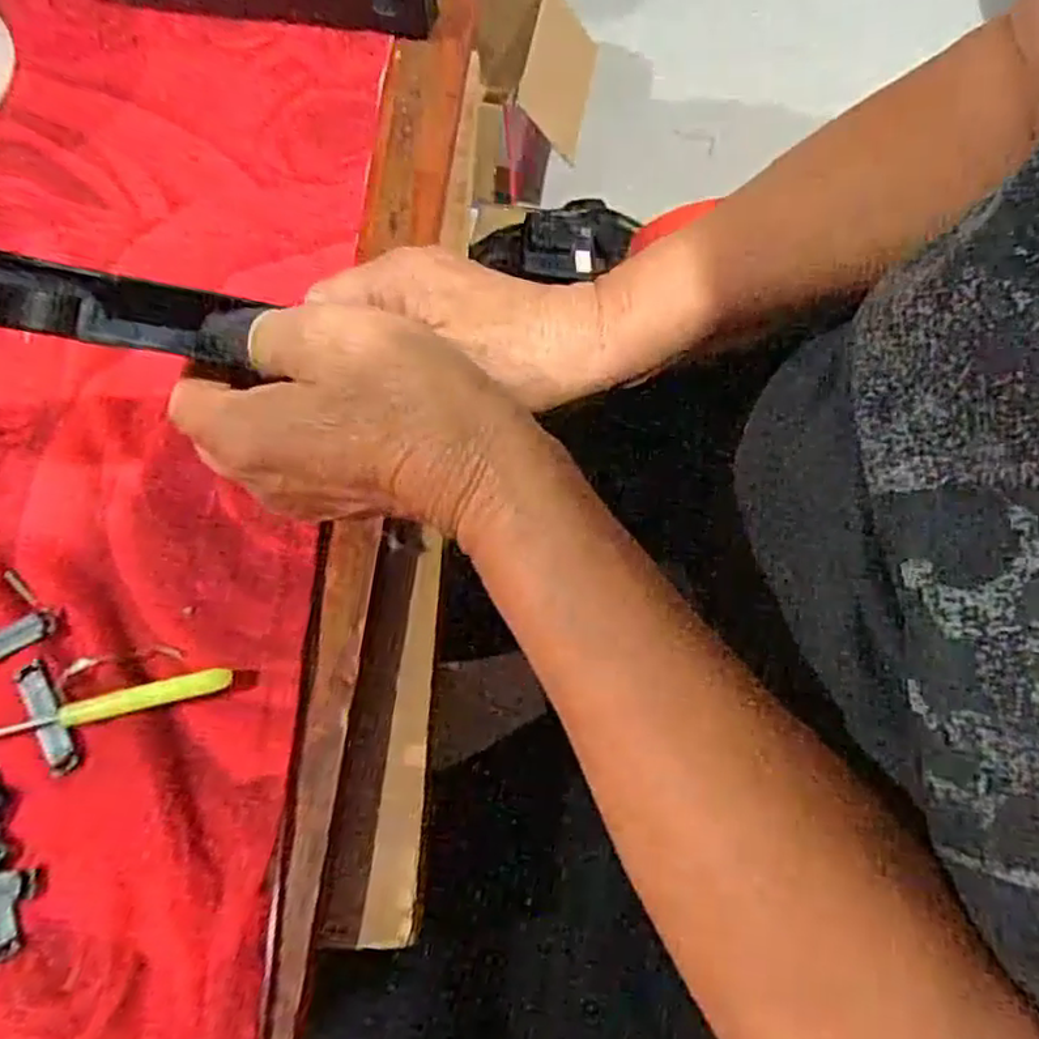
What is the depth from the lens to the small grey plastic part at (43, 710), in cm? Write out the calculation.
Edges: (29, 662), (67, 775)
Physical size across the line of sight ≈ 4.6 cm
Size in pixels = √((67 − 29)² + (775 − 662)²) = 119 px
Focal length ≈ 810 px
Distance from the camera = focal length × physical size / size in pixels = 810 × 4.6 / 119 = 31.3 cm
